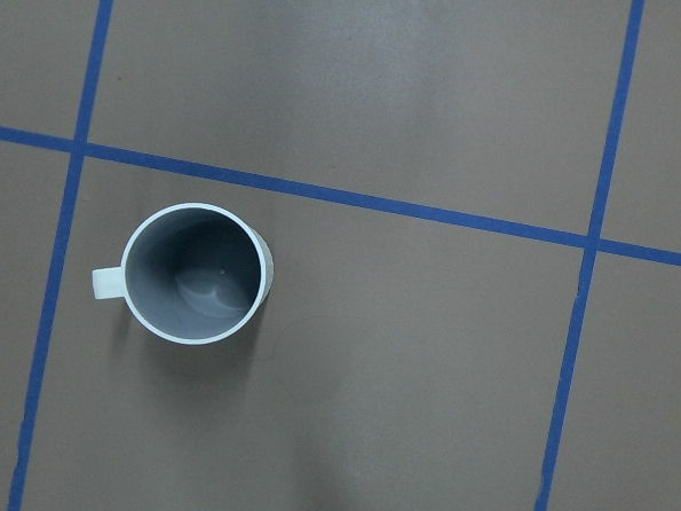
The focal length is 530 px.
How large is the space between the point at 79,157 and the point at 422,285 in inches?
11.06

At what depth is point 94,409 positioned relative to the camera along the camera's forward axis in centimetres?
40.5

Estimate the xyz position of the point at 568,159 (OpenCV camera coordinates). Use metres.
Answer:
(0.179, -0.075, 0.416)

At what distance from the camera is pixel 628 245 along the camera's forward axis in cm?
41.8

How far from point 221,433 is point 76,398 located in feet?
0.38

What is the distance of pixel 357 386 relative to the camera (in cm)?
41.3

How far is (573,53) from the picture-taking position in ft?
1.36

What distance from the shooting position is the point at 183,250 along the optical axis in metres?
0.40

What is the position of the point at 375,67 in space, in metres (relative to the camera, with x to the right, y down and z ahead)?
(0.027, -0.145, 0.411)

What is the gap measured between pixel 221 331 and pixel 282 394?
0.09 meters

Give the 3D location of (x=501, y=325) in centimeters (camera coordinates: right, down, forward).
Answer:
(12.7, 5.5, 41.6)

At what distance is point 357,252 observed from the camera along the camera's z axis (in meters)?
0.41

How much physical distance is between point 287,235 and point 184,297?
3.61 inches

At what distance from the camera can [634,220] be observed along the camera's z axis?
418 millimetres

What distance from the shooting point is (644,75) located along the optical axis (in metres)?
0.42

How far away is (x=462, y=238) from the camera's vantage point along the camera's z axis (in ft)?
1.36

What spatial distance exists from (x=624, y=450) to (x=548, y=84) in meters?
0.30

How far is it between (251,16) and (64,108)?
0.16 meters
